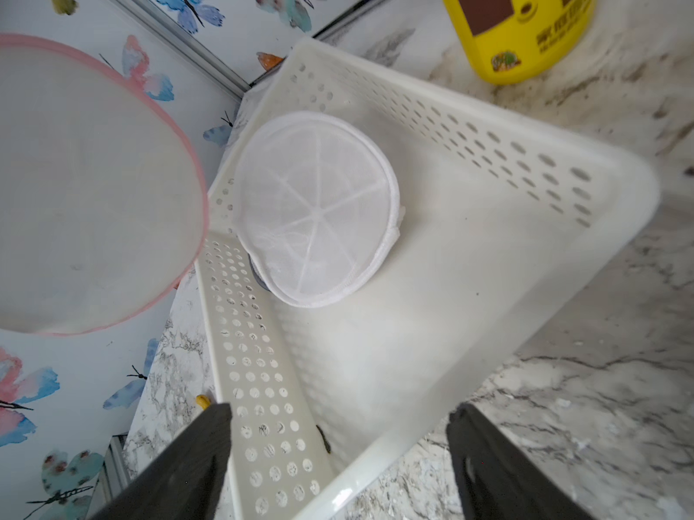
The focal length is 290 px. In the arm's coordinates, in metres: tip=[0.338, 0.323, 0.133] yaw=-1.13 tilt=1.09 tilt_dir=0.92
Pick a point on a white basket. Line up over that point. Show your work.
White basket: pixel (525, 201)
Spot straight below the gripper: (406, 420)
Error right in the image ≈ 0.061 m
Error up in the image ≈ 0.115 m
Image right, in the arm's axes = (cos(yaw), sin(yaw)) = (cos(-1.13), sin(-1.13)) = (0.427, -0.904)
Image up, in the arm's axes = (-sin(yaw), cos(yaw)) = (0.904, 0.427)
Move = error right × image right + error up × image up = 0.061 × (0.427, -0.904) + 0.115 × (0.904, 0.427) = (0.130, -0.006) m
New position = tip + move = (0.338, 0.323) + (0.130, -0.006) = (0.468, 0.317) m
Length of the move = √(0.130² + (-0.006)²) = 0.130 m
Lined up before moving (within 0.02 m)? 0.130 ≥ 0.02, so no
